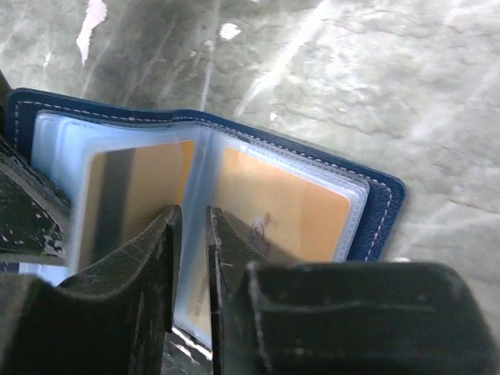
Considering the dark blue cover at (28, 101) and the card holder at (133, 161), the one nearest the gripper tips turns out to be the card holder.
